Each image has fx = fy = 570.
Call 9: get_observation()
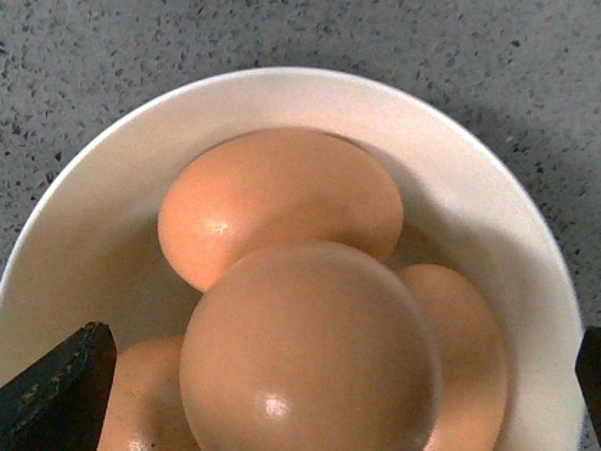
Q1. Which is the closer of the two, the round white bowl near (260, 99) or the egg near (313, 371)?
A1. egg

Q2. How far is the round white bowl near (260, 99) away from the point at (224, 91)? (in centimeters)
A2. 0.8

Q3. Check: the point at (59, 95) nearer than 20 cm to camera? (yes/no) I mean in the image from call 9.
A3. Yes.

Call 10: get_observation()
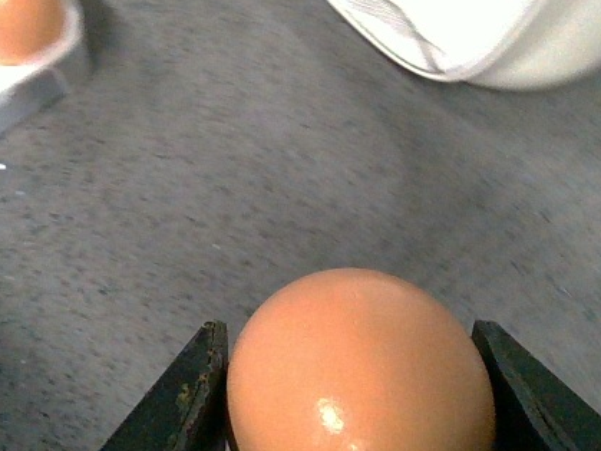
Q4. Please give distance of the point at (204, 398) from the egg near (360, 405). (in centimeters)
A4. 2.1

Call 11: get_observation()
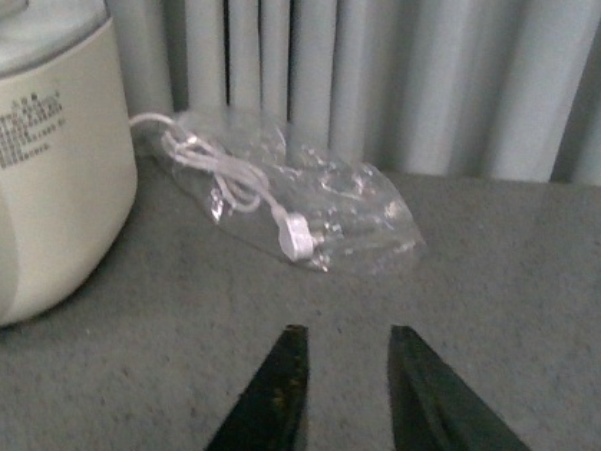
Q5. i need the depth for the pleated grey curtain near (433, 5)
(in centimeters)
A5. 49.2

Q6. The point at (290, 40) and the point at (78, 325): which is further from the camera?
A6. point at (290, 40)

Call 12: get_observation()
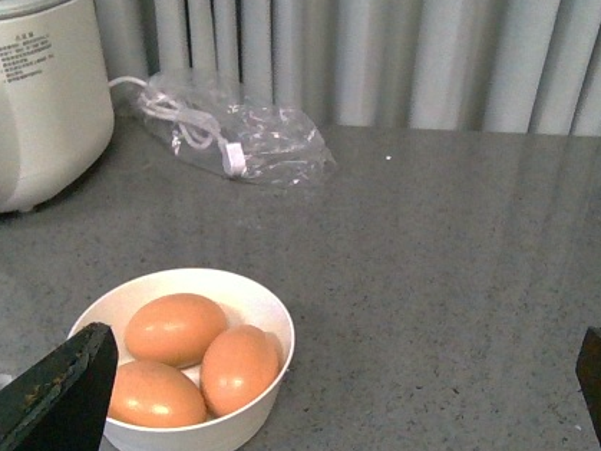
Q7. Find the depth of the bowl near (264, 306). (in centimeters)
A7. 33.4

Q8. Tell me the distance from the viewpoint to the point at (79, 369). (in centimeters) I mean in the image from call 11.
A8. 33.6

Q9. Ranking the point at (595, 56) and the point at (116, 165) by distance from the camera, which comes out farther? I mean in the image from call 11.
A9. point at (595, 56)

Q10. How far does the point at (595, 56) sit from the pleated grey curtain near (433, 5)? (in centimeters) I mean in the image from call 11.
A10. 17.1

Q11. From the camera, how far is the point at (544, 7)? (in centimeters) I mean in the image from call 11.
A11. 48.8

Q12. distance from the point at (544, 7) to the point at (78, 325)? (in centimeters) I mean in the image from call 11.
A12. 45.0

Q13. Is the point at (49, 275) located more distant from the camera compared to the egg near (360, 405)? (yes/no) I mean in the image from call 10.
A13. Yes.

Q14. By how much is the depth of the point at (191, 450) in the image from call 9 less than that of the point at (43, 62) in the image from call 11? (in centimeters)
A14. 18.3

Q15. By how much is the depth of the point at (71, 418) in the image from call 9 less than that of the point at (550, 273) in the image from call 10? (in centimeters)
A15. 18.5

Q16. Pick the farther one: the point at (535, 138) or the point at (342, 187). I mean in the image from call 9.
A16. point at (535, 138)

